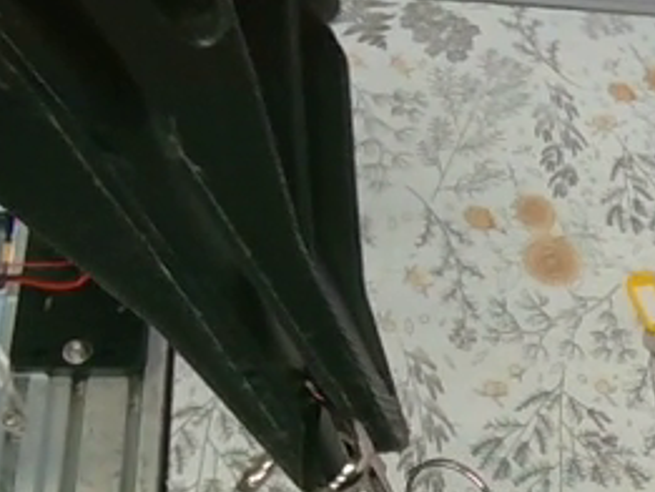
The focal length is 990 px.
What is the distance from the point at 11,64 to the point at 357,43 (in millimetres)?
630

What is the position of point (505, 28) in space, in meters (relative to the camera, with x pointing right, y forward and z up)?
(0.137, 0.766, 0.164)

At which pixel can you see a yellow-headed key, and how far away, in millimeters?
[648,317], 608 millimeters

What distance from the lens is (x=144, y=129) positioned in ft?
0.467

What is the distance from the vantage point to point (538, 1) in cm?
80.4

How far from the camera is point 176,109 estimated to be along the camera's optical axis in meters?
0.138

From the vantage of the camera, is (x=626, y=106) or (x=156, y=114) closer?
(x=156, y=114)

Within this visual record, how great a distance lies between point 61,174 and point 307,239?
41 mm

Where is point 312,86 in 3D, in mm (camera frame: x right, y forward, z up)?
(-2, 185, 28)

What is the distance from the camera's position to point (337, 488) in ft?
0.563

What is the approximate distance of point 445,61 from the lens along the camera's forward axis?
739 mm

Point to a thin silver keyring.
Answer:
(447,478)

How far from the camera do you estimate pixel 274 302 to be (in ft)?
0.508

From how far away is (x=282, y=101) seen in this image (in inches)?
6.61

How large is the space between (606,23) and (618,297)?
0.858ft

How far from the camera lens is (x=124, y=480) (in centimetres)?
53.3

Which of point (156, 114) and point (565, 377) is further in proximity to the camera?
point (565, 377)

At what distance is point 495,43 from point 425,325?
0.260 meters

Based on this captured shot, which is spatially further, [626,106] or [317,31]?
[626,106]
